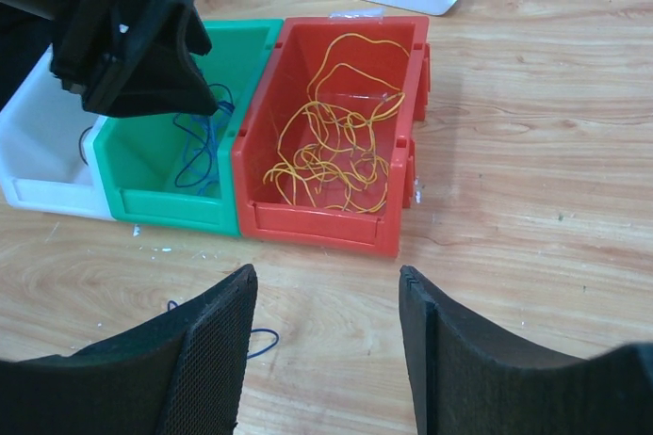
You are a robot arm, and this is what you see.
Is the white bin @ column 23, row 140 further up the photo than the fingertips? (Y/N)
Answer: Y
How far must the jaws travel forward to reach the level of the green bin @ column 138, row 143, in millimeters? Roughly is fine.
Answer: 193 millimeters
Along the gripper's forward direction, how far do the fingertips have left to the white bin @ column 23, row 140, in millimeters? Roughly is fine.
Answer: 212 millimeters
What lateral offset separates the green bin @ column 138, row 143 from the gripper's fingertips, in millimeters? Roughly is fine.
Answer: left: 171 millimeters
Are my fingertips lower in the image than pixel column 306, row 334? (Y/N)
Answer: N
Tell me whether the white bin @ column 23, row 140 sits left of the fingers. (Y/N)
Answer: Y
